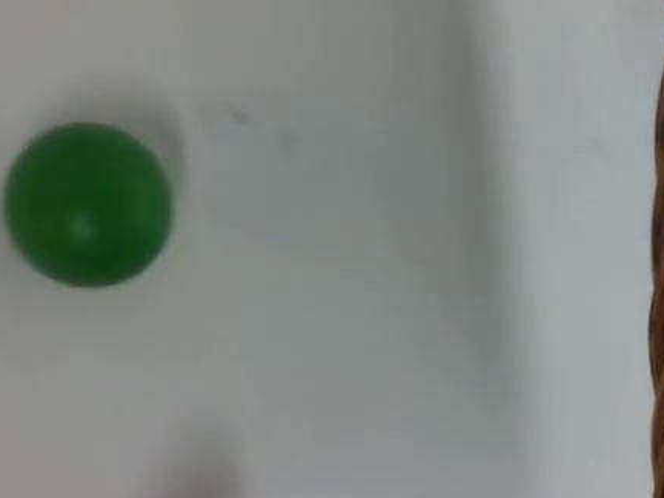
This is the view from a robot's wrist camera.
Can you tell if the green ball at [85, 206] is more than 49 cm away from the camera?
=> Nope.
Camera distance of the point at [217, 46]? Round it.
=> It's roughly 30 cm from the lens.
how far away is the point at [29, 94] from the camera in this shot
Round it.
=> 28 cm from the camera.
Could you check if the point at [99, 86] is closer to the camera than 60 cm?
=> Yep.
Camera distance of the point at [29, 494]? Round it.
=> 28 cm from the camera.
The point at [202, 369] — depth? Round it.
=> The point at [202, 369] sits about 30 cm away.
The green ball at [85, 206] from the point at [217, 46], distance? Round it.
=> Estimated: 8 cm.
